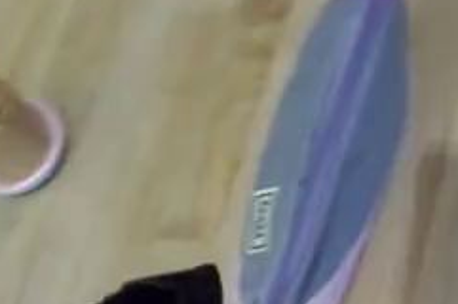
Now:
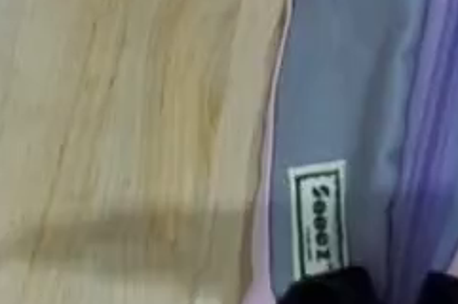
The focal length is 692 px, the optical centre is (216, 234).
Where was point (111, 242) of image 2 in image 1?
[172, 237]
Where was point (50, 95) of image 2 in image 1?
[148, 156]
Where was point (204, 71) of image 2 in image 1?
[234, 145]
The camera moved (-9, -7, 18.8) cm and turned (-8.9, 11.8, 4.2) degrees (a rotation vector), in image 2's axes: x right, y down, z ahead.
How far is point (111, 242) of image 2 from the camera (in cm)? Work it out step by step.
Match in image 1: (172, 237)
Lens distortion: small
Corrected for the turn = (172, 237) rotated by (8.9, -11.8, -4.2) degrees = (20, 135)
Disparity in y = 135 − 242 = -107 px
Pixels from centre = 135 − 234 = -99 px
Depth = (focal length × move down − pixels from centre × move ahead) ÷ disparity = (692 × (-7) − (-99) × 18.8) ÷ (-107) = (-4844 − (-1861.2)) ÷ (-107) = -2982.8 ÷ (-107) = 27.9 cm
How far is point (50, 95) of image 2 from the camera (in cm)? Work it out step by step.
Match in image 1: (148, 156)
Lens distortion: small
Corrected for the turn = (148, 156) rotated by (8.9, -11.8, -4.2) degrees = (-16, 49)
Disparity in x = -16 − 50 = -66 px
Pixels from centre = -16 − 216 = -232 px
Depth = (focal length × move right − pixels from centre × move ahead) ÷ disparity = (692 × (-9) − (-232) × 18.8) ÷ (-66) = (-6228 − (-4361.6)) ÷ (-66) = -1866.4 ÷ (-66) = 28.3 cm
